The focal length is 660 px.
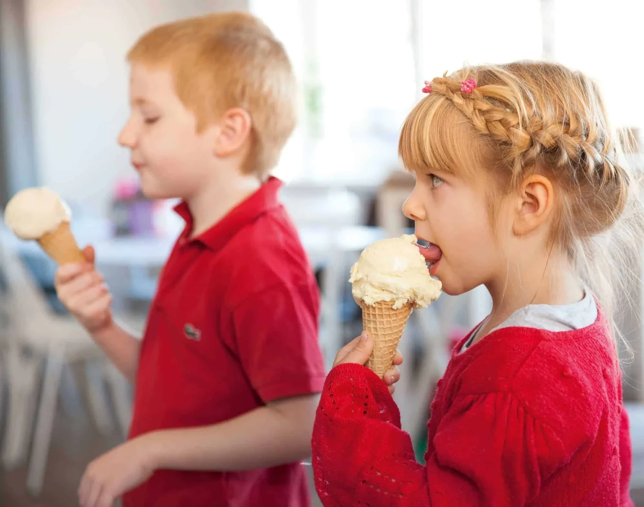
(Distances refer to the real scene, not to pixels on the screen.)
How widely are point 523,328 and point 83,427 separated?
9.27 ft

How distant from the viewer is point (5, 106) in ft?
14.4

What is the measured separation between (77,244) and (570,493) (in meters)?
0.92

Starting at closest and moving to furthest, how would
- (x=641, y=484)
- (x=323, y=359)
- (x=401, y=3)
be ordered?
1. (x=323, y=359)
2. (x=641, y=484)
3. (x=401, y=3)

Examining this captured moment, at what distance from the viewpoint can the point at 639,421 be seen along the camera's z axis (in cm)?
211

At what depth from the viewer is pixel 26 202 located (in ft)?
3.67

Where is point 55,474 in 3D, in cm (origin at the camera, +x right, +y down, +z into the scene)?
(-104, 87, 258)

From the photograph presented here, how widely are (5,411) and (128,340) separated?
2.40 m

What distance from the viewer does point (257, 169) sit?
1146 millimetres

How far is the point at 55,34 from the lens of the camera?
4.53 meters

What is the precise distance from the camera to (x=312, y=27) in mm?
4809

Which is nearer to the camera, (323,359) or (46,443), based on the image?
(323,359)

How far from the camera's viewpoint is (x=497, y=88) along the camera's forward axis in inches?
29.0

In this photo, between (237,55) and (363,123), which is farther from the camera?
(363,123)

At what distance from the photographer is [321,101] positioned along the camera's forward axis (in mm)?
4730

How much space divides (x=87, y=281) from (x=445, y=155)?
0.71 m

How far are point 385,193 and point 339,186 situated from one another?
2.25 meters

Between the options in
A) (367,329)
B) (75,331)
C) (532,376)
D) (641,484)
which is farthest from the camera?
(75,331)

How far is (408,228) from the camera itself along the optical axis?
8.36 ft

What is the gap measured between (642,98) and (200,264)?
282 centimetres

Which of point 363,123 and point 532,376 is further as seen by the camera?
point 363,123

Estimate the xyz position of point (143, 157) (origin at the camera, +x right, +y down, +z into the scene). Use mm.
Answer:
(-294, -158, 1087)

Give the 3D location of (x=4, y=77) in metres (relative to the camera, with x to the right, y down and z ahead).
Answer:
(-2.12, -1.18, 4.38)
